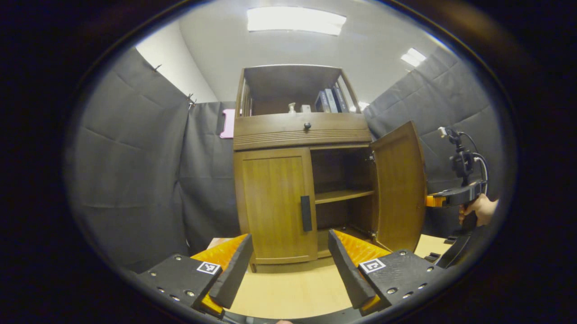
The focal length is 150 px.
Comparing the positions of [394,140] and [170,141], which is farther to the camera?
[170,141]

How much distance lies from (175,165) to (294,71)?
3.966ft

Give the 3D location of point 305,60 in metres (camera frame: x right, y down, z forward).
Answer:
(0.279, -1.806, 1.642)

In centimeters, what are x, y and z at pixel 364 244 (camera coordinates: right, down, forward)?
(7.1, 8.5, 10.1)

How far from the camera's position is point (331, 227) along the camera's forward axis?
2.766 ft

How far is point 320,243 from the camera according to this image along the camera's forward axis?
0.634 meters

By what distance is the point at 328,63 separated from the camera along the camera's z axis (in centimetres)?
163.9

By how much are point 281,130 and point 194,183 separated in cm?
92.5

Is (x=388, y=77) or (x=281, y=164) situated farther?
(x=388, y=77)

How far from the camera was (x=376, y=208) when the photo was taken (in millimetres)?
500

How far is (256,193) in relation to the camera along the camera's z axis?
1.657ft

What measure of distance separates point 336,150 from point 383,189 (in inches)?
10.66

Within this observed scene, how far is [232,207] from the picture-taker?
1.060 m

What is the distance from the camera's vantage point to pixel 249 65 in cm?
173.6

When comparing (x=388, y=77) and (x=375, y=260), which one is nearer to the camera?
(x=375, y=260)

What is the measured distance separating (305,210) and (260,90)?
96.7 centimetres

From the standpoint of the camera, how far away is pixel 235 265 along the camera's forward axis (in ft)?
0.275

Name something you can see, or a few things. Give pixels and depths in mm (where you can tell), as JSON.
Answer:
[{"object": "inner shelf", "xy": [343, 195]}, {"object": "black upright bar handle", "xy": [306, 213], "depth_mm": 481}, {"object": "pale wooden floor", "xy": [288, 288]}]
